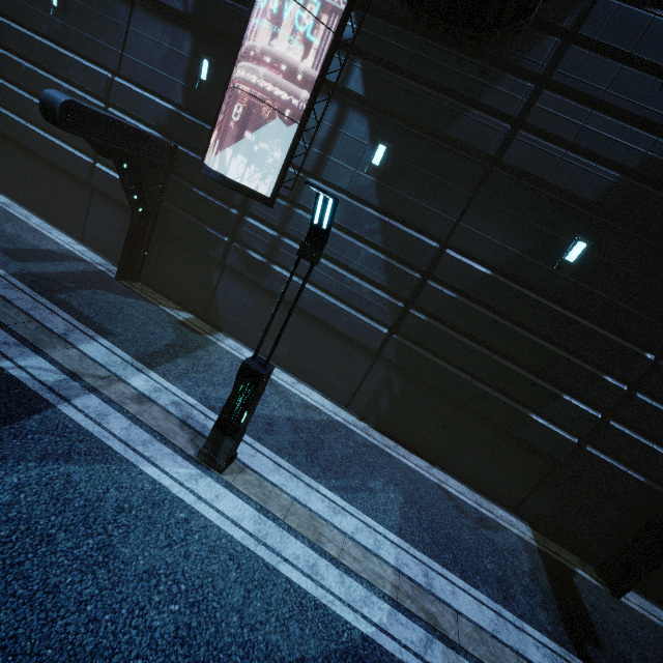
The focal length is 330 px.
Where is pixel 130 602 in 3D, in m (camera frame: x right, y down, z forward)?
(-2.64, 3.55, 4.35)

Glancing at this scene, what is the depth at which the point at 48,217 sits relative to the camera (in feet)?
42.9

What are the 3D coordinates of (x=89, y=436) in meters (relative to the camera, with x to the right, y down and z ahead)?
(-4.45, 1.93, 6.10)

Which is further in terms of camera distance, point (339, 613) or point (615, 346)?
point (615, 346)

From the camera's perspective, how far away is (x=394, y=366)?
34.0 ft

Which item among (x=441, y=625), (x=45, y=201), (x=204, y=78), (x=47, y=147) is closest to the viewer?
(x=441, y=625)

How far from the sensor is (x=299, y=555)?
5961mm

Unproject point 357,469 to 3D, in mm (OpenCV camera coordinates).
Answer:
(695, 3641, 8727)

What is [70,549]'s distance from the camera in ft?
14.9

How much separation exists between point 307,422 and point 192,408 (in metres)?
3.18

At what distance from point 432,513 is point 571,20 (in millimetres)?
11994

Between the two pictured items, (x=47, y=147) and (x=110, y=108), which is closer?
(x=110, y=108)

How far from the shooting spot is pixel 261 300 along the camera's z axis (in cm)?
1120

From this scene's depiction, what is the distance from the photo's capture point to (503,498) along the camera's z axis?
33.7 feet

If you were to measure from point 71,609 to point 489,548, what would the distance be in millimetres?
8664

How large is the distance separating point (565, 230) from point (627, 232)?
4.33 ft

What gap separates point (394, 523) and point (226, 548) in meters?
3.96

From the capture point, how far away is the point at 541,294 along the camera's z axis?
29.6 feet

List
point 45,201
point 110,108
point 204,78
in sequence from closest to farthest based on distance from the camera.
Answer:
1. point 204,78
2. point 110,108
3. point 45,201

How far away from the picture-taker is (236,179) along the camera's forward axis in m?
10.3

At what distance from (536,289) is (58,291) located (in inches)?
527

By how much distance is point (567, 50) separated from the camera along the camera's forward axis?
295 inches

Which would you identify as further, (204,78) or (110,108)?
(110,108)
